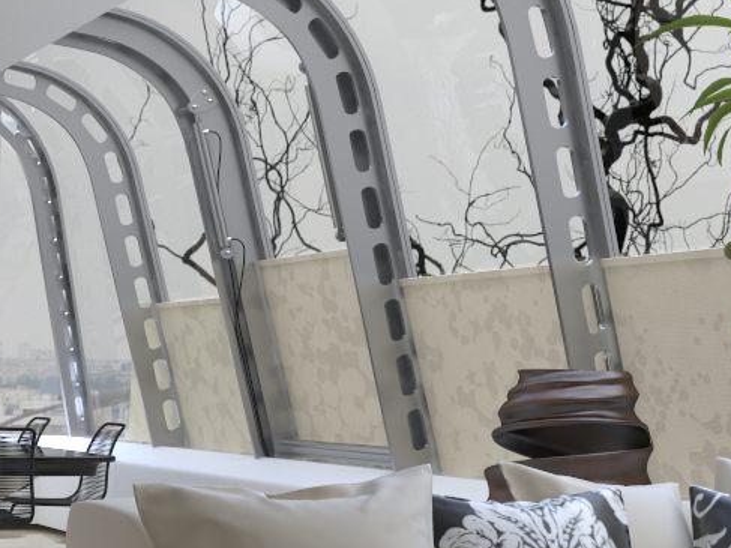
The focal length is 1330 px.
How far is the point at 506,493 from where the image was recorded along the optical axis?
4.57m

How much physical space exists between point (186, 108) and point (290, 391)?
179 centimetres

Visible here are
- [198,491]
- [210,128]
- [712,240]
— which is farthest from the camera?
[210,128]

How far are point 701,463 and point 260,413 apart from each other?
138 inches

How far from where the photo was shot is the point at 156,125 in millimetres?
8978

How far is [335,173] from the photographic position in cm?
680

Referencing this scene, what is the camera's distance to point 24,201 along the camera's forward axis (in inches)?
426

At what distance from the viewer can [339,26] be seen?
6816 mm

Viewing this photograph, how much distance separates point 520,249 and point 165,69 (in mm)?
2790

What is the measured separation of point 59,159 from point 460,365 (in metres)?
4.95

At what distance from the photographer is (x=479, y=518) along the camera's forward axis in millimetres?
2720

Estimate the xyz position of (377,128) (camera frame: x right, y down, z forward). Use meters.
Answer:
(0.07, -0.74, 6.90)

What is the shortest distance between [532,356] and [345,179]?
55.1 inches

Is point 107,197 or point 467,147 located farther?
point 107,197

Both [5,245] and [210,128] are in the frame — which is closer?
[210,128]

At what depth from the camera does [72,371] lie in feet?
36.6

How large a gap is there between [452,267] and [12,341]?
5.48 meters

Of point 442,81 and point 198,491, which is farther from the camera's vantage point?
point 442,81

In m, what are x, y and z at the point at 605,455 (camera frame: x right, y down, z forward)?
(0.81, 0.62, 4.45)

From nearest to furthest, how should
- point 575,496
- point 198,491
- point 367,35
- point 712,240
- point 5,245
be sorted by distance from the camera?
point 198,491
point 575,496
point 712,240
point 367,35
point 5,245

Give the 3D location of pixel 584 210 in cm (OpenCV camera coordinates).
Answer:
(94, -27, 565)

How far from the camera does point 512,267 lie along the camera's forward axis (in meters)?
6.15

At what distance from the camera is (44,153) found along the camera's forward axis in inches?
418
